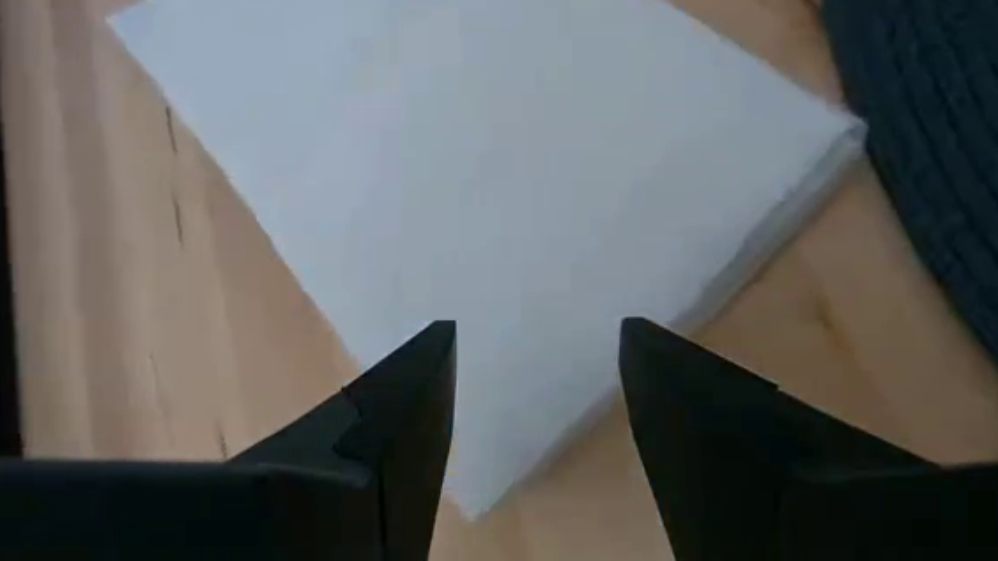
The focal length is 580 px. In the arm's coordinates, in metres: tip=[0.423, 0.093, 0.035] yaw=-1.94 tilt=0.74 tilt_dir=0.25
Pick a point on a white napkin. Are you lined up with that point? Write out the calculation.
White napkin: at (524, 165)
Spot straight below the gripper: (600, 354)
Offset right in the image ≈ -0.019 m
Offset up in the image ≈ 0.052 m
Image right, in the arm's axes = (cos(yaw), sin(yaw)) = (cos(-1.94), sin(-1.94)) = (-0.361, -0.933)
Image up, in the arm's axes = (-sin(yaw), cos(yaw)) = (0.933, -0.361)
Move = offset right · image right + offset up · image up = -0.019 · (-0.361, -0.933) + 0.052 · (0.933, -0.361) = (0.055, -0.001) m
Target = tip + move = (0.423, 0.093) + (0.055, -0.001) = (0.478, 0.092) m
Distance to move = √(0.055² + (-0.001)²) = 0.055 m
Lined up (within 0.02 m)? 0.055 ≥ 0.02, so no
